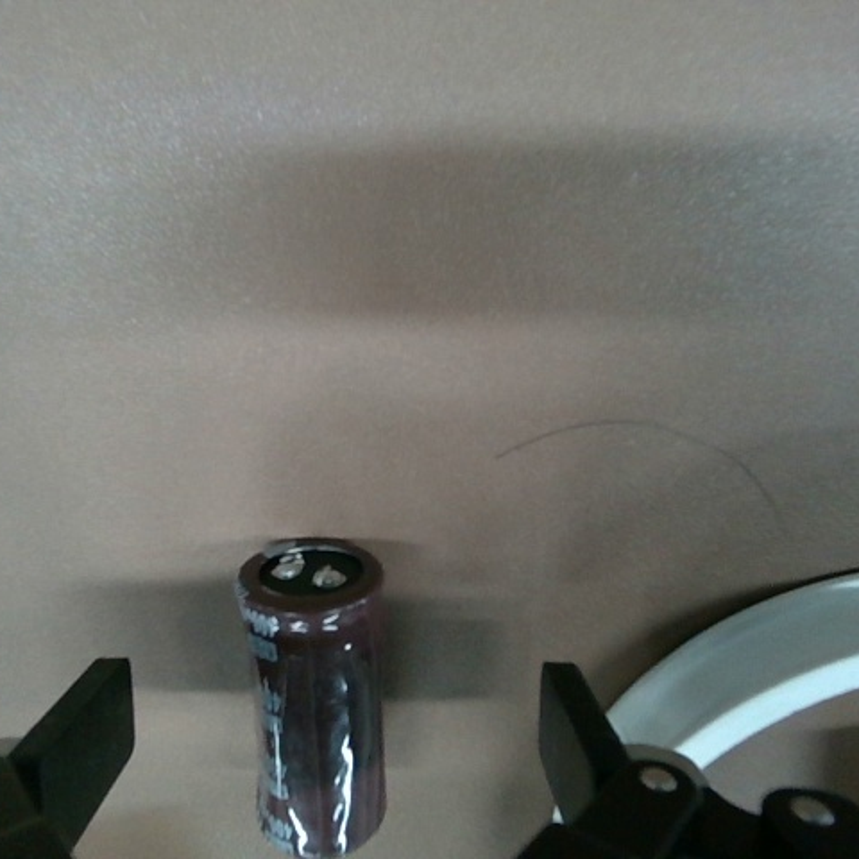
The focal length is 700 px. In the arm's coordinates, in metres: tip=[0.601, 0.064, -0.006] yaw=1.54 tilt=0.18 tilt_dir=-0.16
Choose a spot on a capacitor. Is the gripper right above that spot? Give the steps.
Capacitor: at (308, 689)
Going straight down, the gripper lands at: (336, 699)
Error right in the image ~ -0.003 m
Error up in the image ~ 0.021 m
Image right, in the arm's axes = (cos(yaw), sin(yaw)) = (cos(1.54), sin(1.54)) = (0.031, 1.000)
Image up, in the arm's axes = (-sin(yaw), cos(yaw)) = (-1.000, 0.031)
Move = error right * image right + error up * image up = -0.003 * (0.031, 1.000) + 0.021 * (-1.000, 0.031) = (-0.021, -0.002) m
Target = tip + move = (0.601, 0.064) + (-0.021, -0.002) = (0.580, 0.062) m
Length of the move = sqrt((-0.021)**2 + (-0.002)**2) = 0.021 m
Lined up (within 0.02 m)? 0.021 >= 0.02, so no
